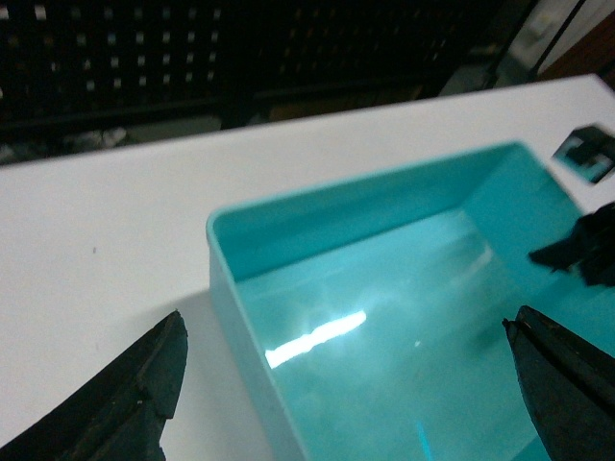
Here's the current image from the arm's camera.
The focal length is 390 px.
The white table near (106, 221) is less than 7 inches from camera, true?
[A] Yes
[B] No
B
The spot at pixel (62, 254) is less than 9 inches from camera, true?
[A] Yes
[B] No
B
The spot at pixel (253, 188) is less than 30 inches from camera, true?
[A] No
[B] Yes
B
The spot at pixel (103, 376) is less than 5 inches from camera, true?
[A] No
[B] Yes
B
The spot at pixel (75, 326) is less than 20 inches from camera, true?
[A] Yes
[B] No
A
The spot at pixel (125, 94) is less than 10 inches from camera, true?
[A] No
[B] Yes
A
